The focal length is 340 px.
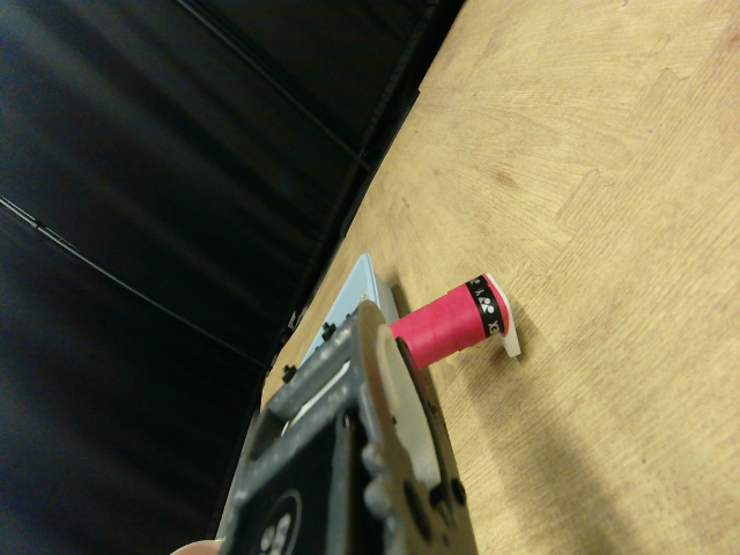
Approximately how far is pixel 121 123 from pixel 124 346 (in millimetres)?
421

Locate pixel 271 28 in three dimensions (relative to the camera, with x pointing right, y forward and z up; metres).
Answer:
(-0.151, 0.652, 0.426)

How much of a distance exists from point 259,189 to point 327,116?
205 mm

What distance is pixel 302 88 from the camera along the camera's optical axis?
2.245 ft

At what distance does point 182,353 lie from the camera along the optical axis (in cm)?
69.5

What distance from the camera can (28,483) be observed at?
1.935ft

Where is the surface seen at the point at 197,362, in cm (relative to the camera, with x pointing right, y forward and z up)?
(-31.3, 70.3, -22.7)

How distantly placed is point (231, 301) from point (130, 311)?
18.8cm

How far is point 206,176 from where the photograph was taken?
0.67 m

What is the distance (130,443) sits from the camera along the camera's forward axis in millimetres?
659

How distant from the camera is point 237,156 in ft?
2.23

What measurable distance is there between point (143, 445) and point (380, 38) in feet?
3.07

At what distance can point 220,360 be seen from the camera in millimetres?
720

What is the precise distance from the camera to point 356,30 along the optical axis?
2.255 ft
